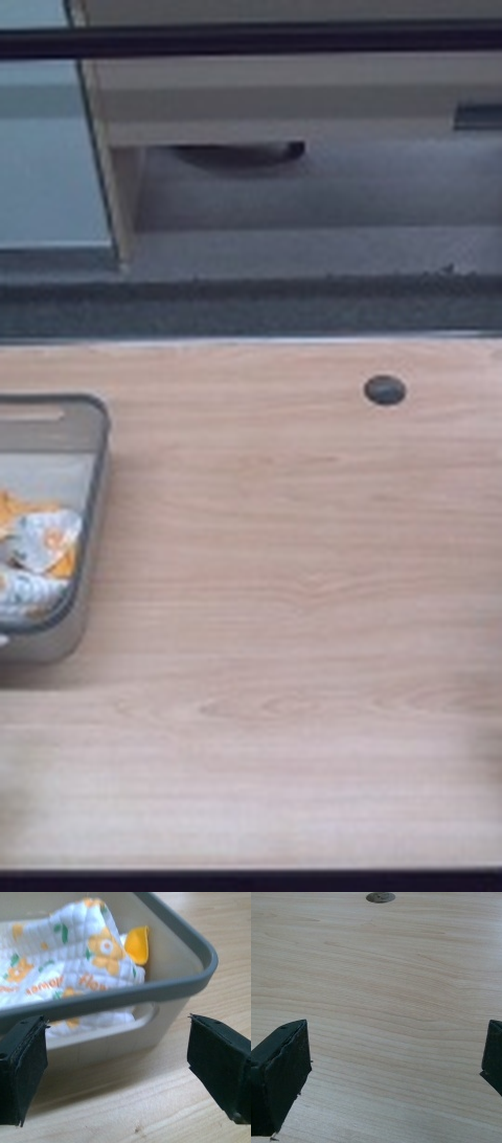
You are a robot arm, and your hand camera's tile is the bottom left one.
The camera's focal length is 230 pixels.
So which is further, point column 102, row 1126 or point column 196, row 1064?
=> point column 102, row 1126
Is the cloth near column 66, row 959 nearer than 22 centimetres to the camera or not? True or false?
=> true
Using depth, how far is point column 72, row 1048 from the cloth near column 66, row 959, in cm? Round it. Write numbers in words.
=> seven centimetres
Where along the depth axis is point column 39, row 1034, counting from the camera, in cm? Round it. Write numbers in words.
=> eight centimetres
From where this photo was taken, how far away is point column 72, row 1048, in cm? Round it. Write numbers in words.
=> fifteen centimetres
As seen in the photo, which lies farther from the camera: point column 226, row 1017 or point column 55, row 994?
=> point column 226, row 1017
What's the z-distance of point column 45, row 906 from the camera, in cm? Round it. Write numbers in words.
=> thirty-one centimetres
